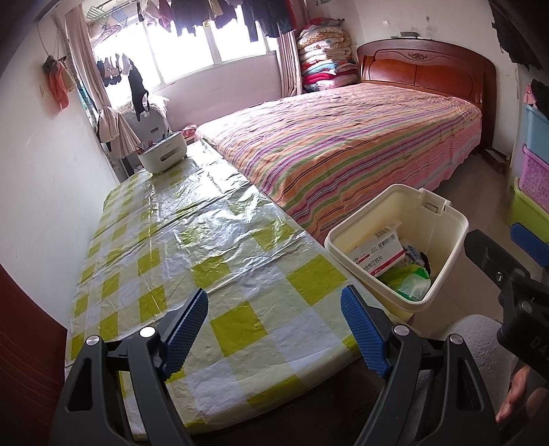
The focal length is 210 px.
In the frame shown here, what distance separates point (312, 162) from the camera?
48.0 centimetres

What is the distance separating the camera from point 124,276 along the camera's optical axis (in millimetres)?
338

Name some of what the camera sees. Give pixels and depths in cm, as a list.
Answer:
- table (213, 240): 35.5 cm
- pink-and-white medicine box (377, 252): 31.9 cm
- white appliance (163, 152): 71.0 cm
- striped bed (343, 137): 54.8 cm
- cream trash bin (443, 219): 28.2 cm
- green-and-white wrapper (413, 283): 25.2 cm

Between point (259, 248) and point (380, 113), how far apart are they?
85.6 centimetres

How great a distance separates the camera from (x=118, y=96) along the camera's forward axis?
135.8cm

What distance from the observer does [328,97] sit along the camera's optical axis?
4.065ft

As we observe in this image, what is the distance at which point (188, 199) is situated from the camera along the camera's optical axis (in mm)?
503

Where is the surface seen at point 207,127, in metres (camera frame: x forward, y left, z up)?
(1.292, 0.468, 0.739)

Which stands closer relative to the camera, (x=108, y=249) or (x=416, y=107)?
(x=108, y=249)

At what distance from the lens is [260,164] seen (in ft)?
1.873

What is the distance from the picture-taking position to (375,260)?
1.043 feet

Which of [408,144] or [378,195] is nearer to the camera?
[378,195]

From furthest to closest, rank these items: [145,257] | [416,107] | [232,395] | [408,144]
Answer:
[416,107] > [408,144] > [145,257] > [232,395]

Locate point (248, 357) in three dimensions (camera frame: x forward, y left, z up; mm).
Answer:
(194, 27, -132)

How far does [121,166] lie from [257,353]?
7.008ft

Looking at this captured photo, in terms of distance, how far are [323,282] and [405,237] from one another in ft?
0.816

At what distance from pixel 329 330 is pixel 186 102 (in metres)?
2.880

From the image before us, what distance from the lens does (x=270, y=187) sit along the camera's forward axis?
50.0cm
